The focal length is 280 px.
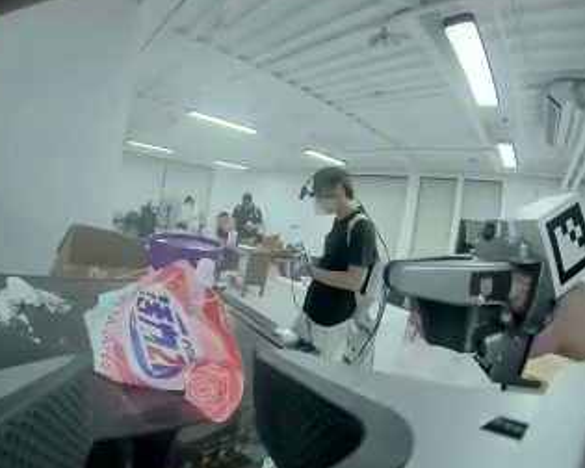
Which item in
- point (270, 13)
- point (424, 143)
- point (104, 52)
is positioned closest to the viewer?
point (104, 52)

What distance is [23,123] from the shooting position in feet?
2.83

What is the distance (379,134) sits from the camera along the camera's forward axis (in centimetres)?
426.8

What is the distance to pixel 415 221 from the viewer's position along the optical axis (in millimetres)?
5307

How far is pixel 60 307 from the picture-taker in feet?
1.33

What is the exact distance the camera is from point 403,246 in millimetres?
5337

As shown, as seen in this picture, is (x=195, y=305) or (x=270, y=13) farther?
(x=270, y=13)

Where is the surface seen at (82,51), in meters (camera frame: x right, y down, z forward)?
(-1.028, -1.015, 1.029)

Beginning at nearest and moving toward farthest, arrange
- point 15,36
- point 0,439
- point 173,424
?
point 0,439 → point 173,424 → point 15,36

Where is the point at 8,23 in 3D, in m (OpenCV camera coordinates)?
(-1.250, -1.074, 0.664)

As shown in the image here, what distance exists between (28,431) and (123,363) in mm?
308

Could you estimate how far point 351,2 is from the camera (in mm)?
1658

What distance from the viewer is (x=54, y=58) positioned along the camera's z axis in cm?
91.5

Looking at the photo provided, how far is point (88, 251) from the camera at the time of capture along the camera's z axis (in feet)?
2.75

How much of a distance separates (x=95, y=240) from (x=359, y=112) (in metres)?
3.52

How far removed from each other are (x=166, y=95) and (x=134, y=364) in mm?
3768

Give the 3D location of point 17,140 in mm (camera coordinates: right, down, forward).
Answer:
(-1266, -466, 857)

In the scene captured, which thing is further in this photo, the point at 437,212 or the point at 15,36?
the point at 437,212

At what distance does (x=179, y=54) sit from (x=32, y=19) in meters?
1.62

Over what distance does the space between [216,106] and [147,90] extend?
970mm

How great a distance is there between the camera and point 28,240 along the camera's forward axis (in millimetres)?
990

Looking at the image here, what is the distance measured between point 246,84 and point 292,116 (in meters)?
1.03

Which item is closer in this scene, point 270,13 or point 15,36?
point 15,36
